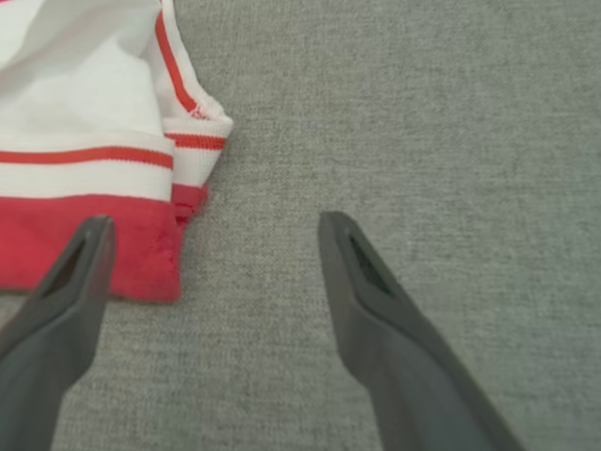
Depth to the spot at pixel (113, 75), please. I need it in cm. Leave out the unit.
13
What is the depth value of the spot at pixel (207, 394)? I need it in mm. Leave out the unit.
121
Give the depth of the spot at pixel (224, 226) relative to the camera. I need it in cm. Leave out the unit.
14
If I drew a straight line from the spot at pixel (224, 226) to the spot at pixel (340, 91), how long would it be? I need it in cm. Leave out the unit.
6
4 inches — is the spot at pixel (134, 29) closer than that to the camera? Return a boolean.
false
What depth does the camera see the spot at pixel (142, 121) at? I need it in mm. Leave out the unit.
129
